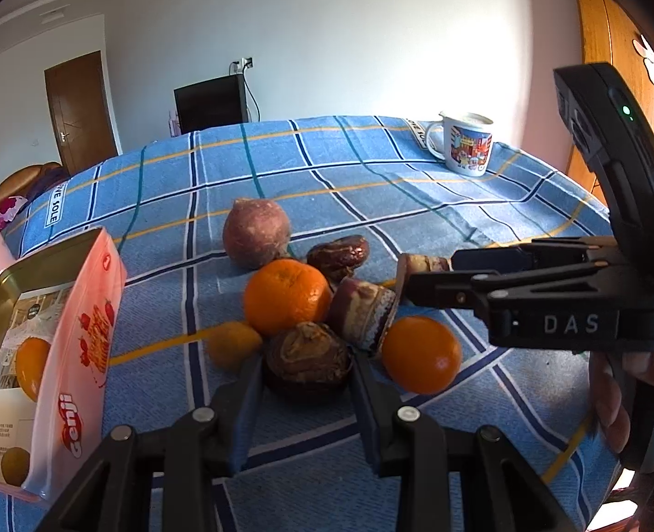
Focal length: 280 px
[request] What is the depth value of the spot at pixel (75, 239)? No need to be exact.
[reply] about 16 centimetres
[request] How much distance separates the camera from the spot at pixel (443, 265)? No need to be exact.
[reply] about 16 centimetres
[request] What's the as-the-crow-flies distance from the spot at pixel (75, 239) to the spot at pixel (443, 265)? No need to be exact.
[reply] about 27 centimetres
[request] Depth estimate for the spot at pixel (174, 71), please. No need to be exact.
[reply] about 169 centimetres
